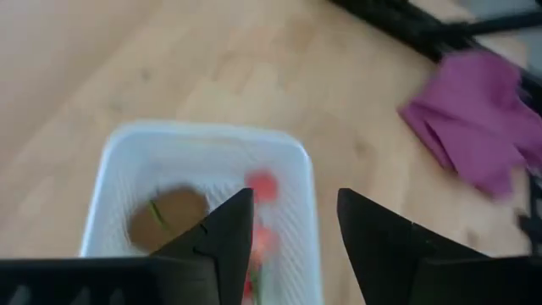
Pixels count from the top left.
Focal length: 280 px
| nearest pick (pixel (113,24), the red ball near (263,184)) | red ball near (263,184) |
| pixel (156,88) depth from viewpoint (cm) | 29.6 |
| line length pixel (156,88) to the red ball near (263,184) (cm) | 15.7 |
| straight-line distance pixel (158,26) to pixel (113,24) (cm) | 4.8 |
| farthest of pixel (301,241) and pixel (129,70) | pixel (129,70) |
| depth to pixel (95,56) (cm) | 29.1 |
| pixel (158,26) depth (from camera) (cm) | 32.5 |
